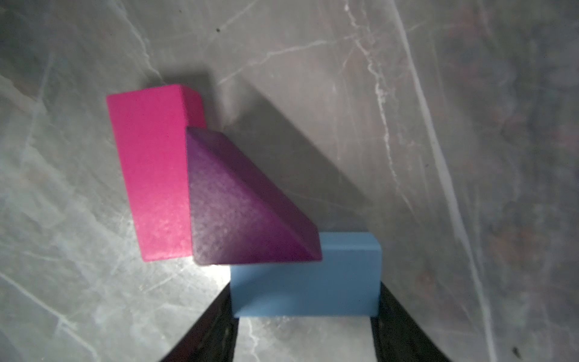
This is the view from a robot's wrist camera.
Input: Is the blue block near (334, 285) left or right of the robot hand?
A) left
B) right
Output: B)
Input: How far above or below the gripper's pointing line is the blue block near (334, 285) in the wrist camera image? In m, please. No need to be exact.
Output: 0.02 meters up
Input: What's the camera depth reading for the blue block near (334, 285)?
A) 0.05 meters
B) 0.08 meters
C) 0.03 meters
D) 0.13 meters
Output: B)
